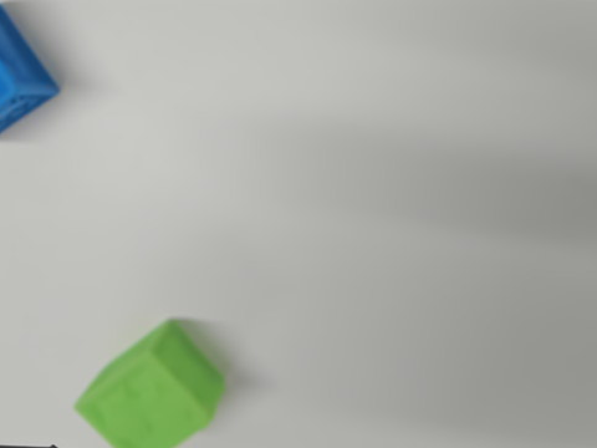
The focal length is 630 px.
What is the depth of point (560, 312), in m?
0.39
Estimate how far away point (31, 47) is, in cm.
34.1
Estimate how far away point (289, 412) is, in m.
0.41
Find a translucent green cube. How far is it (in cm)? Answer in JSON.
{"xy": [158, 395], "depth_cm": 34.5}
